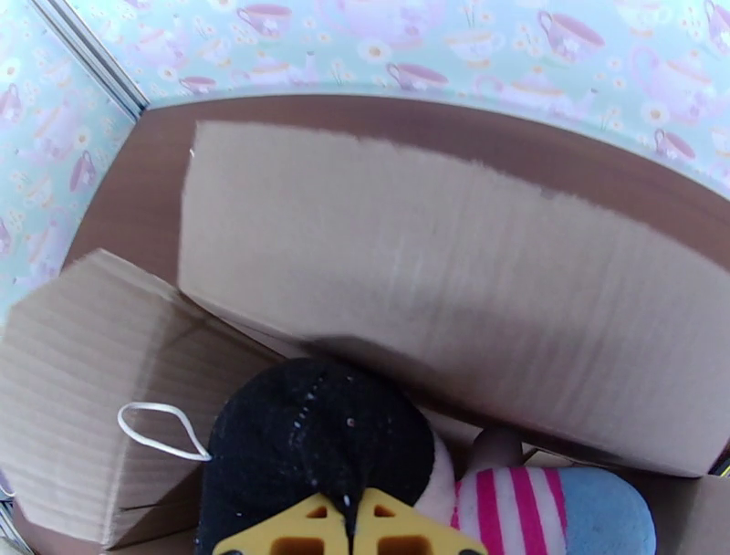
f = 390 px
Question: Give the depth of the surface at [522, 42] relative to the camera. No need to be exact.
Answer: 27 centimetres

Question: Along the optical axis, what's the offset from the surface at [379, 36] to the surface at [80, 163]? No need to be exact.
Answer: 13 centimetres

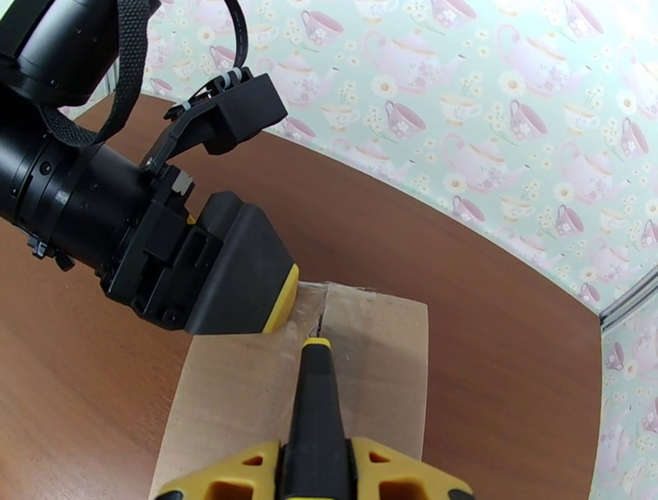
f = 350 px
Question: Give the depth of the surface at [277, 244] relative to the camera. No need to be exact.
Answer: 15 centimetres

